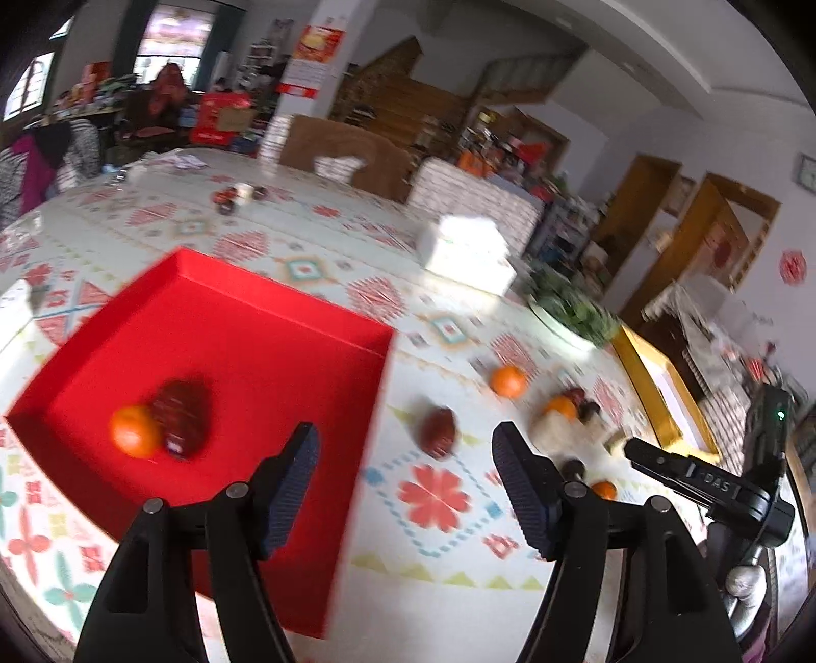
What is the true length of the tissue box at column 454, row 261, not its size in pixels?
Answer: Approx. 16.5 centimetres.
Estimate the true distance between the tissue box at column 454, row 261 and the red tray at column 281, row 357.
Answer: Approx. 30.0 centimetres.
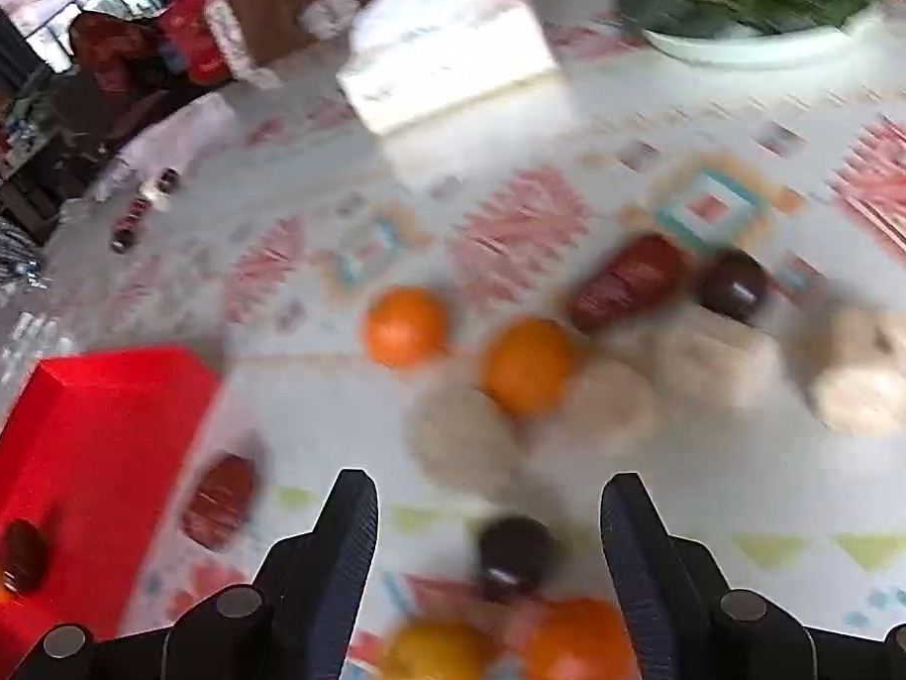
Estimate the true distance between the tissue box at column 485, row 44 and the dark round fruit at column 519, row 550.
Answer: Approx. 32.0 centimetres.
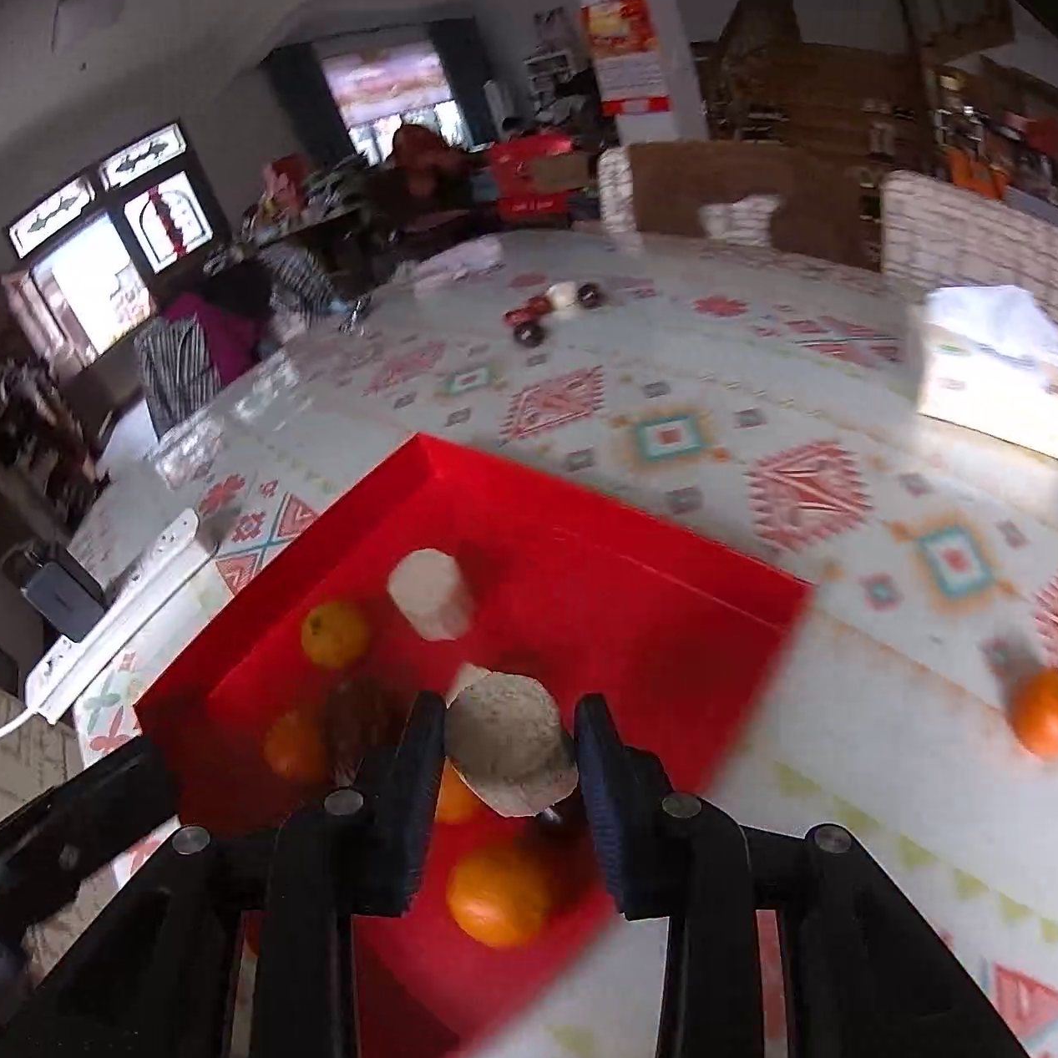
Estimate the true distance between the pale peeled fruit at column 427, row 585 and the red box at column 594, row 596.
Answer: Approx. 7.5 centimetres.
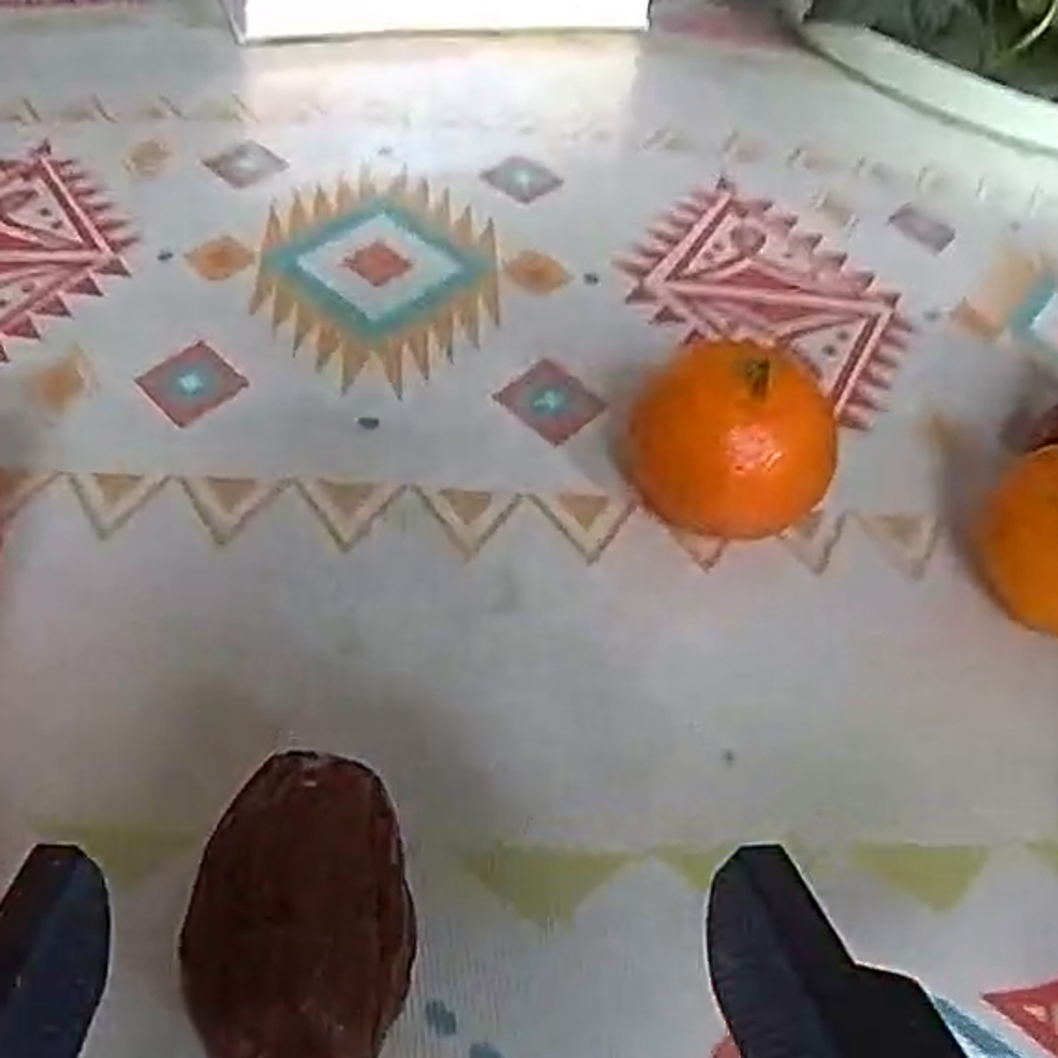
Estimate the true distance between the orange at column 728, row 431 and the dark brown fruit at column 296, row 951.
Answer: Approx. 11.0 centimetres.
